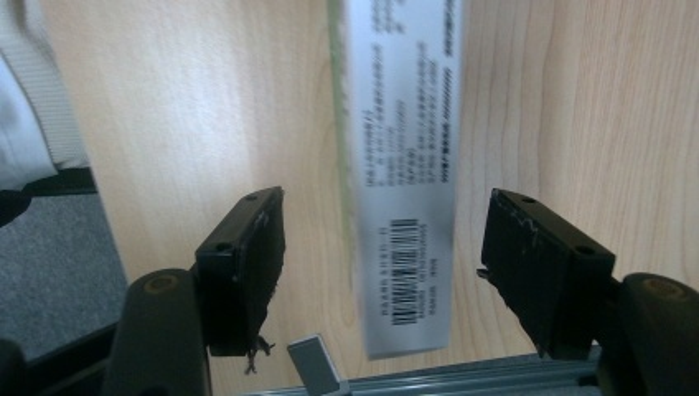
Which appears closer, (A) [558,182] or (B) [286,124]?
(B) [286,124]

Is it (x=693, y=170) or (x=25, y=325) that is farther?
(x=25, y=325)

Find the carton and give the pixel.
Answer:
(404, 124)

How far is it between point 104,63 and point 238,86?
2.41 inches

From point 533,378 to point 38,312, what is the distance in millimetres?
1084

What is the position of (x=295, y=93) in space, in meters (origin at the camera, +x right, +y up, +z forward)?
(-0.026, 0.052, 0.179)

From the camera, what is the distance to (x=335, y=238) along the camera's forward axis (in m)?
0.21

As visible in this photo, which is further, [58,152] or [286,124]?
[58,152]

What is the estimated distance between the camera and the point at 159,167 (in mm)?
184

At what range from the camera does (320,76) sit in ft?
0.58

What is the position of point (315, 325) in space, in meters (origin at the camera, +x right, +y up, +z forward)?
(-0.021, -0.080, 0.224)

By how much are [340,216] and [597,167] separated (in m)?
0.15

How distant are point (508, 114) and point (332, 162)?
0.10 m

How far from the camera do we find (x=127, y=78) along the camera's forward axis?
169mm

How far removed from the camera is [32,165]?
245 mm

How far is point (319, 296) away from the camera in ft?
0.71

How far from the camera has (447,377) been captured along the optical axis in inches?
9.67

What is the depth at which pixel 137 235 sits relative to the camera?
0.639 feet
